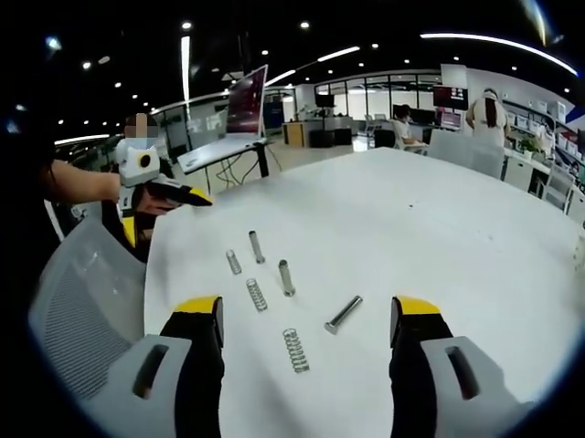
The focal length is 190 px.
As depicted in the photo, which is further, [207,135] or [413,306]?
[207,135]

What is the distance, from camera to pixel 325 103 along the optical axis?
4.309 meters

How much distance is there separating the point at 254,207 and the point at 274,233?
14.3 cm

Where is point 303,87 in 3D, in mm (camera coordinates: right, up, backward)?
(112, 4024, -5155)

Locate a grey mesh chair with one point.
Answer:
[82, 301]

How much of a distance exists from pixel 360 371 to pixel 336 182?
1.708 ft

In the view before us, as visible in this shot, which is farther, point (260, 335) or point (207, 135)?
point (207, 135)

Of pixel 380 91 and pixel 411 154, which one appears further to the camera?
pixel 380 91

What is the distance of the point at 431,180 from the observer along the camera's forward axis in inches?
21.60

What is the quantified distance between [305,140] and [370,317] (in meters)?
5.262

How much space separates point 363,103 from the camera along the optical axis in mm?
5050

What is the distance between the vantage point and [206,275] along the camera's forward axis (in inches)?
11.35

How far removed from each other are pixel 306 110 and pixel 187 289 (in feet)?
19.565

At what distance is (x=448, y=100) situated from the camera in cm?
193.6

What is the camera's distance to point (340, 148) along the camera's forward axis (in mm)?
4785

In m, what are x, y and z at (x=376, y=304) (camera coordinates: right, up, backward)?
(0.095, -0.113, -0.213)

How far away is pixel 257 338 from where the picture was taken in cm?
18.9

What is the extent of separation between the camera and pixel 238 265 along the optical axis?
29.6 cm
